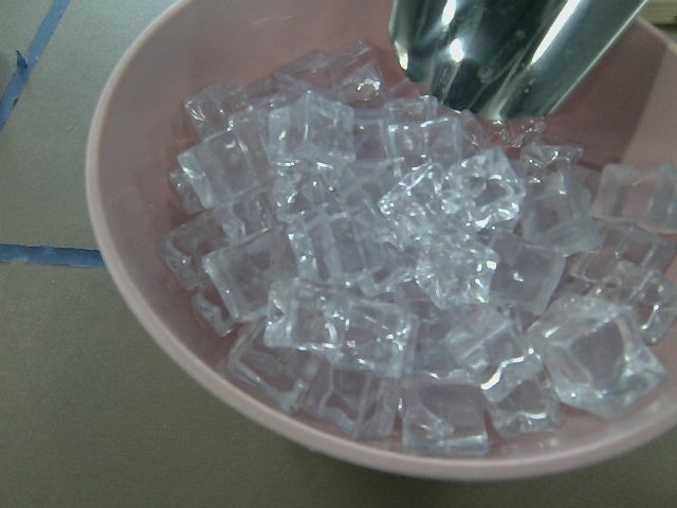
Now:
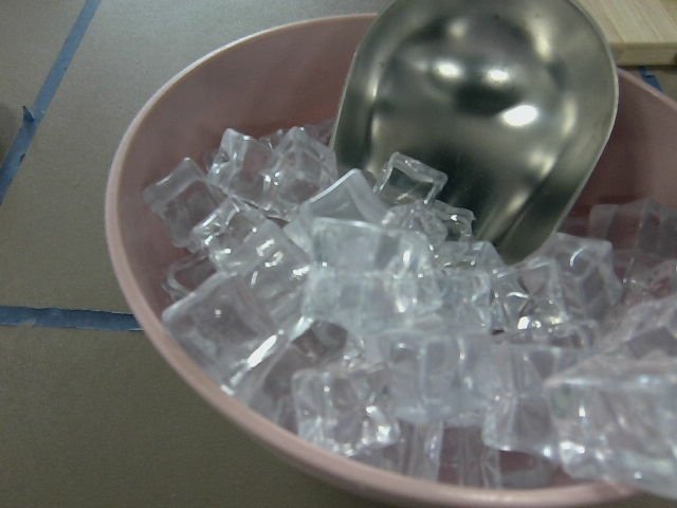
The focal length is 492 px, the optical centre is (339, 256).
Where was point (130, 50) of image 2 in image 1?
out of view
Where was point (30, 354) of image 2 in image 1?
[22, 289]
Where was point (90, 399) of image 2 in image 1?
[82, 333]
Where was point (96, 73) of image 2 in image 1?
[91, 21]
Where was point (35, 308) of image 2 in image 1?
[27, 246]
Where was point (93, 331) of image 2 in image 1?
[86, 269]
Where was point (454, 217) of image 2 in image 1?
moved
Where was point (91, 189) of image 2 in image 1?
[85, 133]
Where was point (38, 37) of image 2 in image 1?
out of view
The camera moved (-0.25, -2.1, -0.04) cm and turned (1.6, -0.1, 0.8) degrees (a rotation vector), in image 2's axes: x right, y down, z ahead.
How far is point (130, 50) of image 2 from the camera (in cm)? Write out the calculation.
Match in image 1: out of view, so can't triangulate
Estimated depth ~ 33.5 cm
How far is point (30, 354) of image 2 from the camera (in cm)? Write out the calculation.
Match in image 1: (22, 289)
Lens distortion: small
Without the rotation = (22, 289) rotated by (-1.6, 0.1, -0.8) degrees = (23, 307)
Disparity in y = 307 - 354 = -47 px
Pixels from centre = 307 - 256 = 51 px
Depth = (focal length * move down - pixels from centre * move ahead) / disparity = (492 * (-2.1) - 51 * (-0.04)) / (-47) = (-1033.2 - (-2.04)) / (-47) = -1031.16 / (-47) = 21.9 cm
